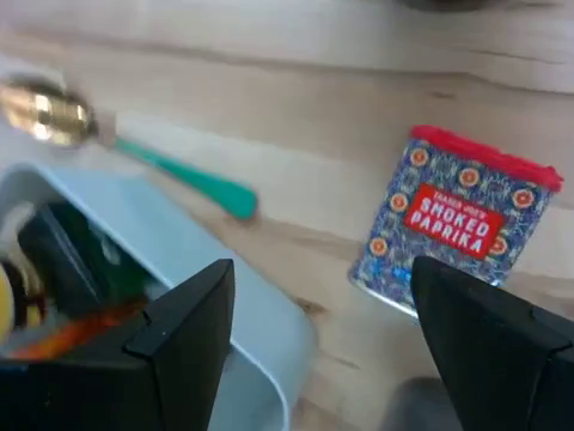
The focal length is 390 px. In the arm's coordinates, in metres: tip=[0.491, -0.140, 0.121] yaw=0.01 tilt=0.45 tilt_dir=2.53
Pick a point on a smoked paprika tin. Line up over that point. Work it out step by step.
Smoked paprika tin: pixel (465, 202)
Spot straight below the gripper: (378, 238)
Gap right in the image ≈ 0.037 m
Gap up in the image ≈ 0.018 m
Image right, in the arm's axes = (cos(yaw), sin(yaw)) = (cos(0.01), sin(0.01)) = (1.000, 0.010)
Image up, in the arm's axes = (-sin(yaw), cos(yaw)) = (-0.010, 1.000)
Move = gap right * image right + gap up * image up = 0.037 * (1.000, 0.010) + 0.018 * (-0.010, 1.000) = (0.037, 0.018) m
Goal = tip + move = (0.491, -0.140) + (0.037, 0.018) = (0.528, -0.122) m
Distance to move = sqrt(0.037^2 + 0.018^2) = 0.041 m
Lined up before the move (within 0.02 m)? 0.041 >= 0.02, so no
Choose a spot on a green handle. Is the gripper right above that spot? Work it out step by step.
Green handle: pixel (229, 193)
Spot straight below the gripper: (378, 238)
Gap right in the image ≈ -0.101 m
Gap up in the image ≈ 0.018 m
Image right, in the arm's axes = (cos(yaw), sin(yaw)) = (cos(0.01), sin(0.01)) = (1.000, 0.010)
Image up, in the arm's axes = (-sin(yaw), cos(yaw)) = (-0.010, 1.000)
Move = gap right * image right + gap up * image up = -0.101 * (1.000, 0.010) + 0.018 * (-0.010, 1.000) = (-0.101, 0.017) m
Goal = tip + move = (0.491, -0.140) + (-0.101, 0.017) = (0.390, -0.123) m
Distance to move = sqrt((-0.101)^2 + 0.017^2) = 0.102 m
Lined up (within 0.02 m)? 0.102 >= 0.02, so no
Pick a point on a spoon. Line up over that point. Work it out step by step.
Spoon: pixel (42, 109)
Spot straight below the gripper: (378, 238)
Gap right in the image ≈ -0.231 m
Gap up in the image ≈ 0.073 m
Image right, in the arm's axes = (cos(yaw), sin(yaw)) = (cos(0.01), sin(0.01)) = (1.000, 0.010)
Image up, in the arm's axes = (-sin(yaw), cos(yaw)) = (-0.010, 1.000)
Move = gap right * image right + gap up * image up = -0.231 * (1.000, 0.010) + 0.073 * (-0.010, 1.000) = (-0.232, 0.071) m
Goal = tip + move = (0.491, -0.140) + (-0.232, 0.071) = (0.259, -0.069) m
Distance to move = sqrt((-0.232)^2 + 0.071^2) = 0.243 m
Lined up before the move (within 0.02 m)? 0.243 >= 0.02, so no
